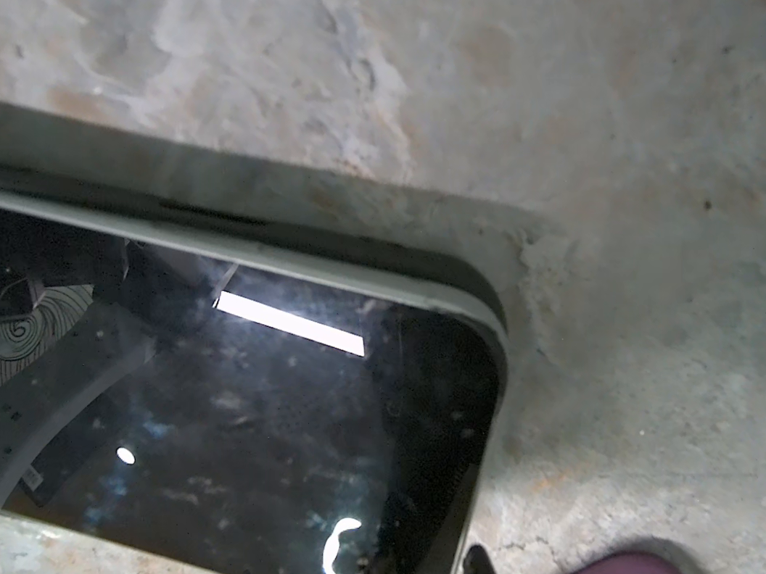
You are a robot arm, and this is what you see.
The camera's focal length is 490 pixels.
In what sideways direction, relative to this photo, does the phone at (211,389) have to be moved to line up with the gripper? right
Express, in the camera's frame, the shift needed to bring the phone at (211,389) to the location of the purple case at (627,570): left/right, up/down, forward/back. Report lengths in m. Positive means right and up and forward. 0.084, -0.039, 0.015
